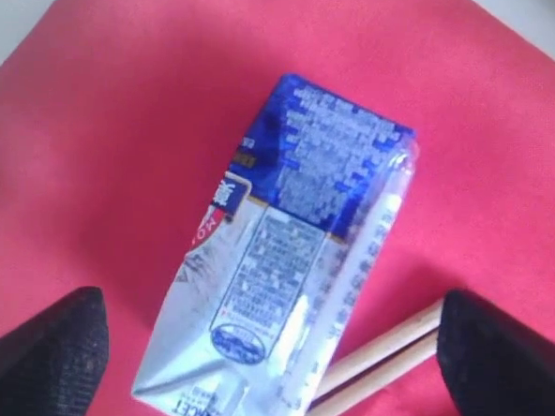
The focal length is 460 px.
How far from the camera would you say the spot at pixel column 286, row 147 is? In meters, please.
0.130
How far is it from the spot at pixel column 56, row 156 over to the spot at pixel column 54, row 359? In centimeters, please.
10.0
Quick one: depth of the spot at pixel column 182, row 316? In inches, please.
5.2
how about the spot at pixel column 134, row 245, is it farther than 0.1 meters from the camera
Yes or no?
yes
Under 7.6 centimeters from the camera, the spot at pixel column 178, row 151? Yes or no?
no
